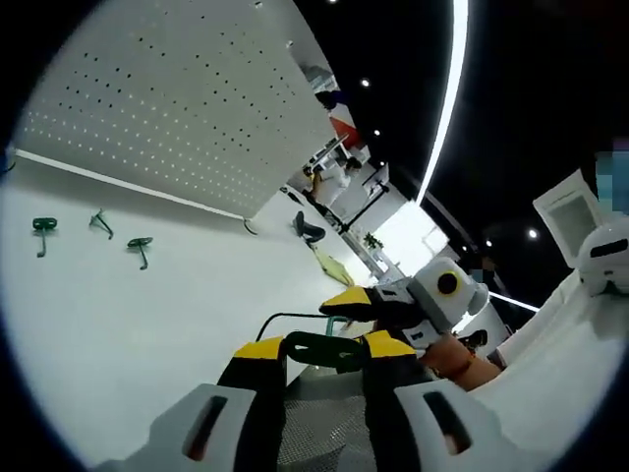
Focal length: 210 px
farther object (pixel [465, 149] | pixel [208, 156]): pixel [465, 149]
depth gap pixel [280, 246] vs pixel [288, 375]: 39cm
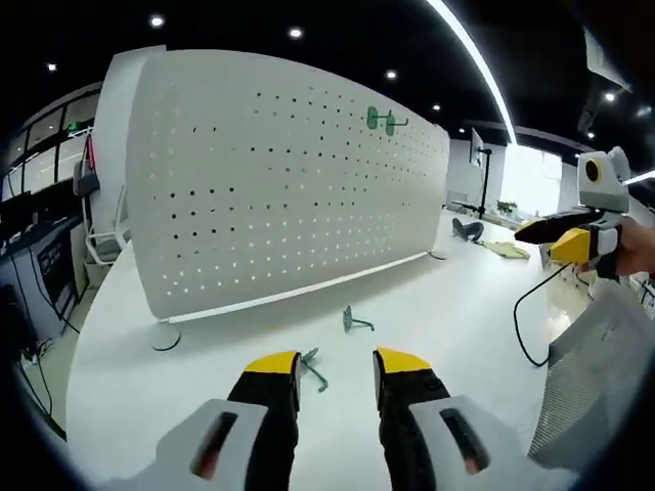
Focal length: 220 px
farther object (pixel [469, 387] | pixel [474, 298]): pixel [474, 298]
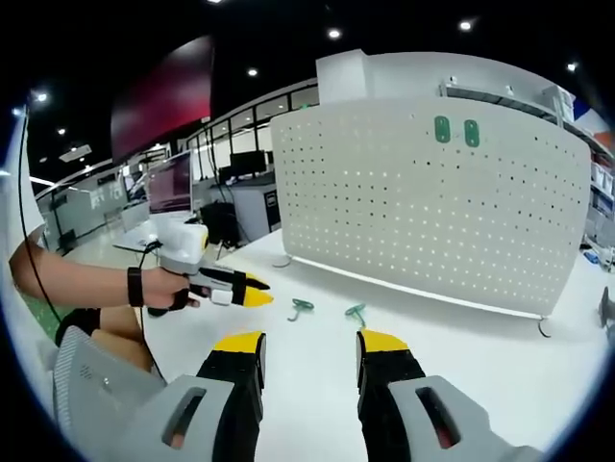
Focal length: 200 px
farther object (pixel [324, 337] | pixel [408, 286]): pixel [408, 286]
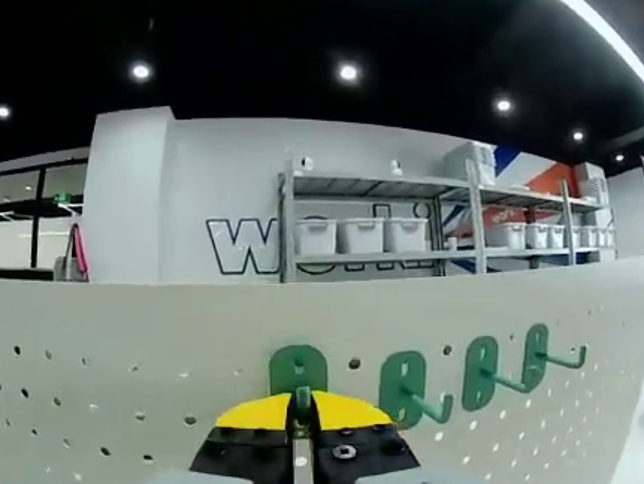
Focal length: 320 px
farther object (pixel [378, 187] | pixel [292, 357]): pixel [378, 187]
